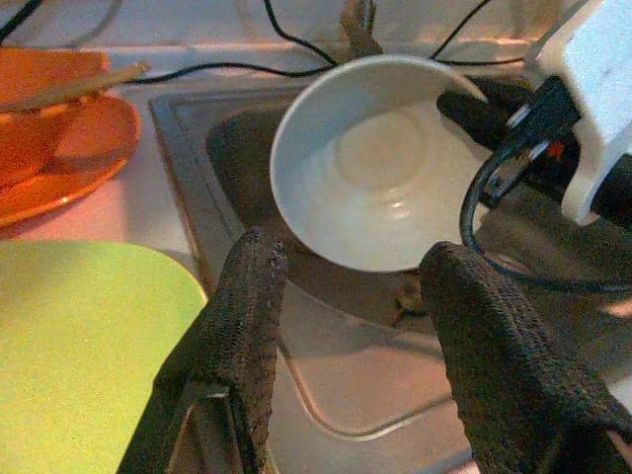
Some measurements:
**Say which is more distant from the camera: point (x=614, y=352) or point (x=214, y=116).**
point (x=214, y=116)

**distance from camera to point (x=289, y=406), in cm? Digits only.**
16.5

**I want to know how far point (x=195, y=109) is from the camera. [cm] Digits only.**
40.9

